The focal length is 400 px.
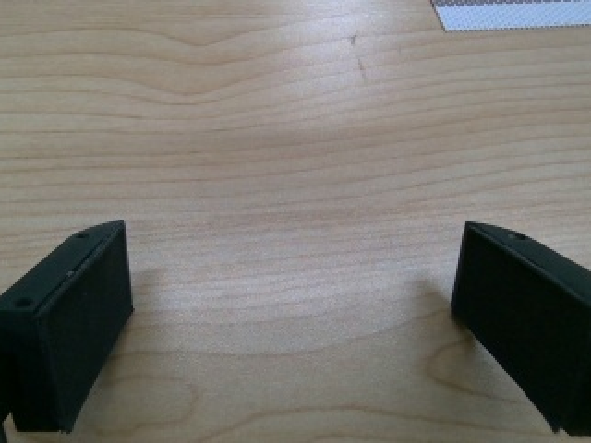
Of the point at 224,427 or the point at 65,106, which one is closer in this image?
the point at 224,427

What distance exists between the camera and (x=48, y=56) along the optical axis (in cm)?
14.1

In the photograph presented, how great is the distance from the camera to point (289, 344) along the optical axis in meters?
0.10

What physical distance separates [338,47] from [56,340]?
13.7 centimetres

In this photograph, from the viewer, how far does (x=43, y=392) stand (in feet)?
0.20

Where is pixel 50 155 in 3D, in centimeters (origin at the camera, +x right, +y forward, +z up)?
(-7.8, 12.1, 2.1)

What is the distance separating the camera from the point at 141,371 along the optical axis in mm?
94

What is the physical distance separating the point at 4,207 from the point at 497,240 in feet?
0.43

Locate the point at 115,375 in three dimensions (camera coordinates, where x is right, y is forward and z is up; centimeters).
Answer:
(-4.4, 9.3, -3.8)

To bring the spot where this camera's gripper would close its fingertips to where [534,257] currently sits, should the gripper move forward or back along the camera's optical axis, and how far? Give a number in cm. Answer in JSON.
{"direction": "back", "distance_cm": 3.7}

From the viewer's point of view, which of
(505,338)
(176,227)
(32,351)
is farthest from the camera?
(176,227)

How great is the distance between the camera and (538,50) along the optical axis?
15.9 cm

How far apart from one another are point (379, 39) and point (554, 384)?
129 millimetres

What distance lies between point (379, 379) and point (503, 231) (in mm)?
44

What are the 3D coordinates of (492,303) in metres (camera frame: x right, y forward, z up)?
(0.039, 0.084, -0.016)

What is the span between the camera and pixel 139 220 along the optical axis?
0.371 ft

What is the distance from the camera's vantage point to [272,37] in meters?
0.15

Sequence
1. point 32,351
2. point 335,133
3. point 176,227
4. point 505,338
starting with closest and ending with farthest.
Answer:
point 32,351 → point 505,338 → point 176,227 → point 335,133

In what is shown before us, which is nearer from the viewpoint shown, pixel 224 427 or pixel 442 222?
pixel 224 427

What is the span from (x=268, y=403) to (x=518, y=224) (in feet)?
0.28

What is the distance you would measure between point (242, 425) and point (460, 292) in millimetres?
60

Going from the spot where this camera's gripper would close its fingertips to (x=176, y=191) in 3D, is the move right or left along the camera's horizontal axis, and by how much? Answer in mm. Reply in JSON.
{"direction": "left", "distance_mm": 35}

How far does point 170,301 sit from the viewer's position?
0.338 feet

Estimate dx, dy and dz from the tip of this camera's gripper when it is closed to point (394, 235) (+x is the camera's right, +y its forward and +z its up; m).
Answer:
(0.029, 0.004, 0.004)

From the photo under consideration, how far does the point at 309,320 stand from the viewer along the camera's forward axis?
0.10 meters

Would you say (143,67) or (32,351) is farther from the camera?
(143,67)

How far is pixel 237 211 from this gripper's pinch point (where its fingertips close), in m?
0.02
